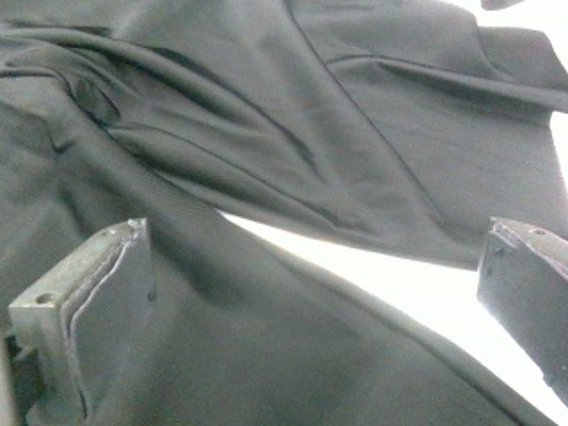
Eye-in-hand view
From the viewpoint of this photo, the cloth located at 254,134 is 0.174 m away.
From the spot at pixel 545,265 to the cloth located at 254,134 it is 0.127 m.
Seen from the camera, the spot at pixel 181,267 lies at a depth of 0.138 m.
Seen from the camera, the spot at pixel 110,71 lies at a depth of 0.179 m.
